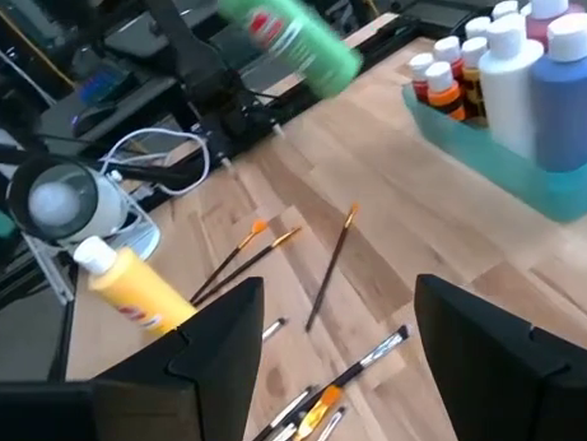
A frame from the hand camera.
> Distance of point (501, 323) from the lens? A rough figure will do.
I'd estimate 7 centimeters.
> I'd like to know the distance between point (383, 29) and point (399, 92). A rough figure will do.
About 22 centimeters apart.
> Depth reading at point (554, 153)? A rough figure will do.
Maybe 33 centimeters.
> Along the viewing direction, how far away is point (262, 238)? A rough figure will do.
54 centimeters.
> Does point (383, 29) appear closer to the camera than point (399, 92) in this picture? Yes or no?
no
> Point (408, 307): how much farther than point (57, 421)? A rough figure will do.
Depth difference is 34 centimeters.
